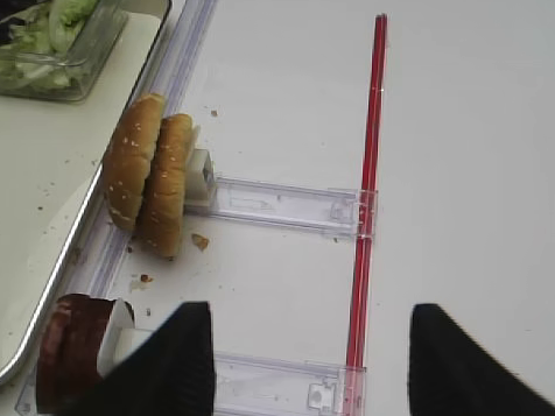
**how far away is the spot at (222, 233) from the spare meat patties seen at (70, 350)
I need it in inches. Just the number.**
5.1

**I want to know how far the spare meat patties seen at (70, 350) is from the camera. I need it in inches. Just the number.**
11.4

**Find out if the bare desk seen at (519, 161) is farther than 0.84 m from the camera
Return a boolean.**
False

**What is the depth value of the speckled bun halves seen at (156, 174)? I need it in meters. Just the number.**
0.329

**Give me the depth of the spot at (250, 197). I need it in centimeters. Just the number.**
41.0

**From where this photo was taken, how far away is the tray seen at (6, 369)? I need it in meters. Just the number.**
0.326

